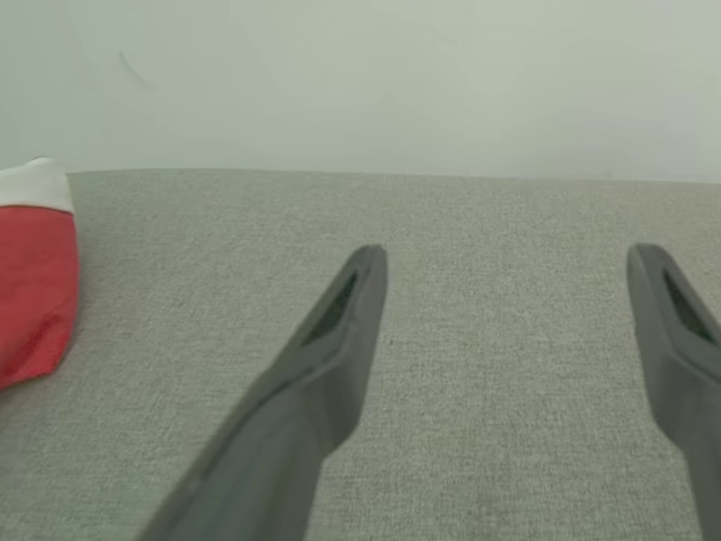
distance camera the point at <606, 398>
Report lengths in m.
0.234 m
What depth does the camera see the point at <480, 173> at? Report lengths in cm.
57.5 cm
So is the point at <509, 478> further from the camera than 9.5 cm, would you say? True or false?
true
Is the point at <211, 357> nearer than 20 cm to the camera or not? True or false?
false
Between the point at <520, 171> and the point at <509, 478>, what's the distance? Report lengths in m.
0.406 m
